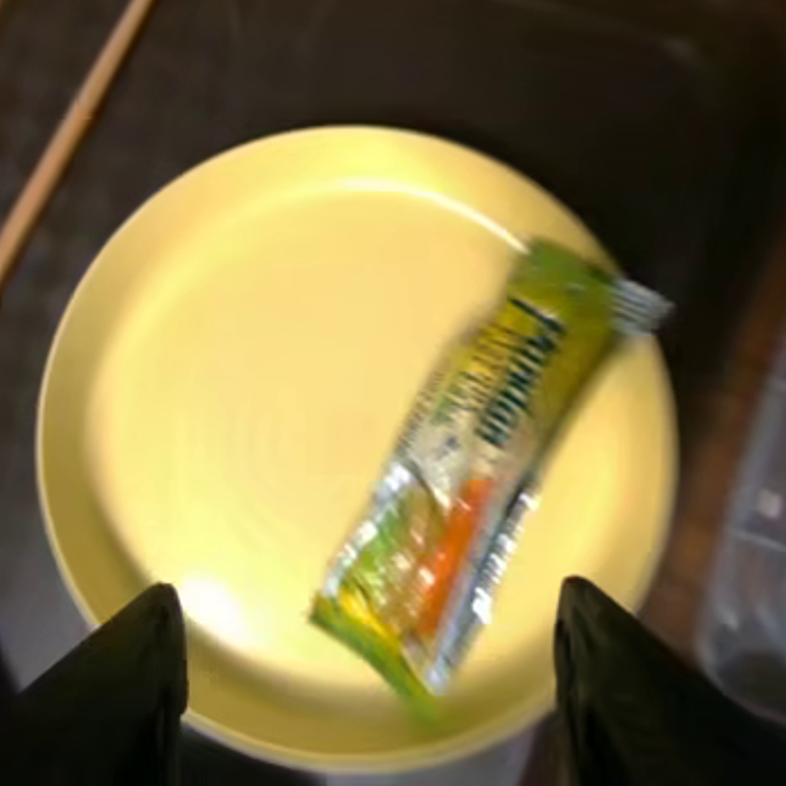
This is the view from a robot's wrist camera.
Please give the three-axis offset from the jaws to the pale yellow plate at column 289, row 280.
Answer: Left 0.022 metres; up 0.003 metres; forward 0.152 metres
